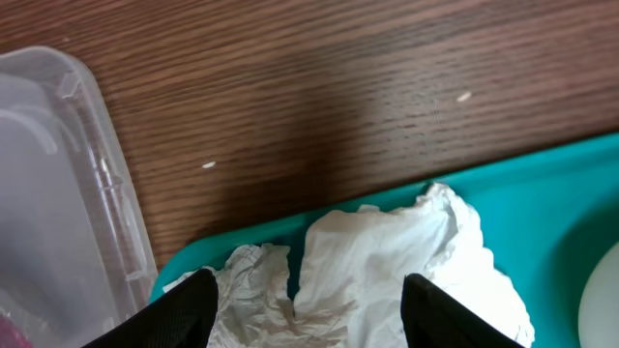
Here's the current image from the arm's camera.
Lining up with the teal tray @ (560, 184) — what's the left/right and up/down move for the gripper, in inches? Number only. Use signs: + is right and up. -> [4.2, 0.4]
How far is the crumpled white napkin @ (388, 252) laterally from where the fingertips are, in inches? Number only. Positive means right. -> 1.2
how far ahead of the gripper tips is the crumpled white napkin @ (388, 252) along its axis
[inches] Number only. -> 1.0
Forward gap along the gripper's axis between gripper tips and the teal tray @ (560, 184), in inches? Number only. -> 1.8
